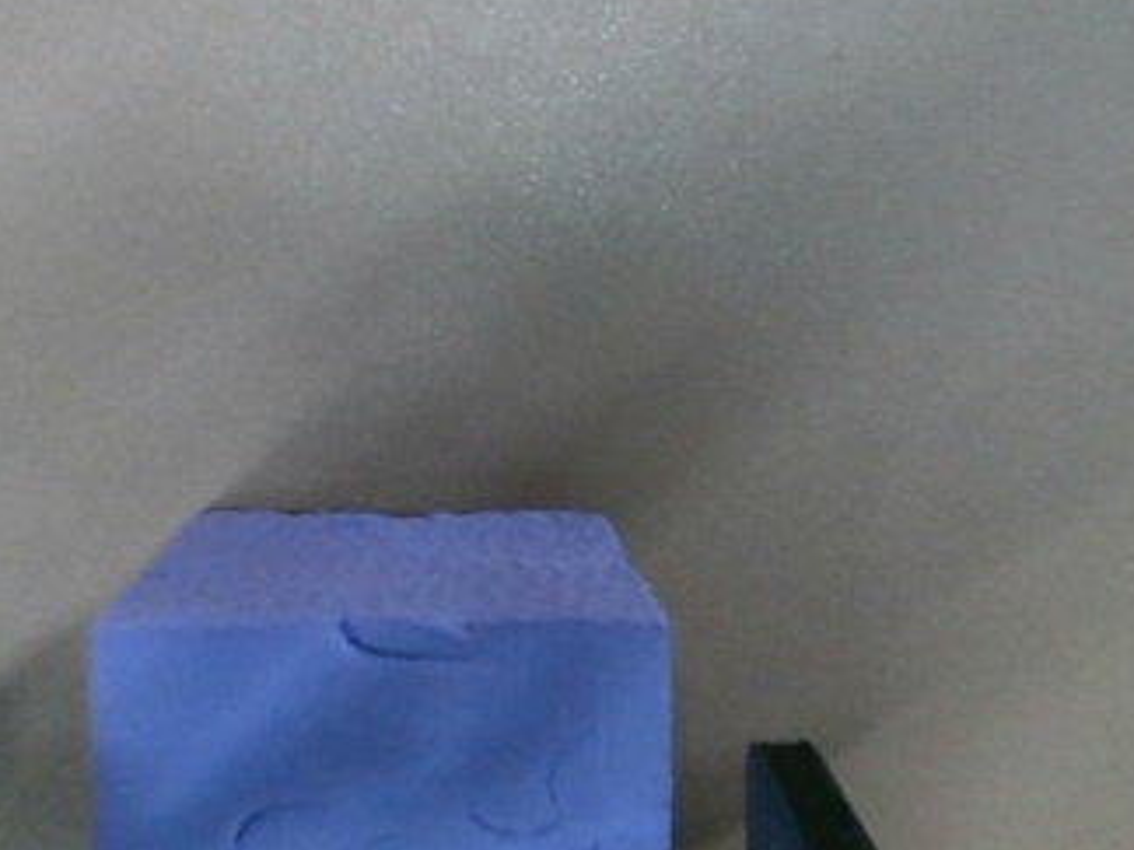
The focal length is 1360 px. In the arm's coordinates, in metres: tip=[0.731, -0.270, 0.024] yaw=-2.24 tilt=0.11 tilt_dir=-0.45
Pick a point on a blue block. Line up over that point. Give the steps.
Blue block: at (383, 729)
Going straight down, the gripper lands at: (353, 764)
Error right in the picture ≈ 0.004 m
Error up in the picture ≈ 0.014 m
Picture right, in the arm's axes = (cos(yaw), sin(yaw)) = (cos(-2.24), sin(-2.24)) = (-0.620, -0.784)
Picture up, in the arm's axes = (-sin(yaw), cos(yaw)) = (0.784, -0.620)
Move = error right × picture right + error up × picture up = 0.004 × (-0.620, -0.784) + 0.014 × (0.784, -0.620) = (0.008, -0.012) m
Target = tip + move = (0.731, -0.270) + (0.008, -0.012) = (0.739, -0.282) m
Length of the move = √(0.008² + (-0.012)²) = 0.014 m
Lined up before moving (within 0.02 m)? 0.014 < 0.02, so yes
